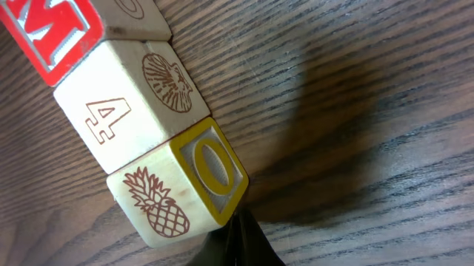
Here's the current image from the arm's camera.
Tearing strips off a print of this image starting at its top, which of the red-bordered block at (55, 26) or the pale block at (178, 188) is torn away first?
the red-bordered block
If the pale block at (178, 188) and the red-bordered block at (55, 26) were packed into a tray keeping their left-to-right order from the photo, which end would the pale block at (178, 188) go in, left or right?
right
Would choosing the red-bordered block at (55, 26) be an error if the request was for whichever of the red-bordered block at (55, 26) and the pale block at (178, 188) is further left in the image?
no
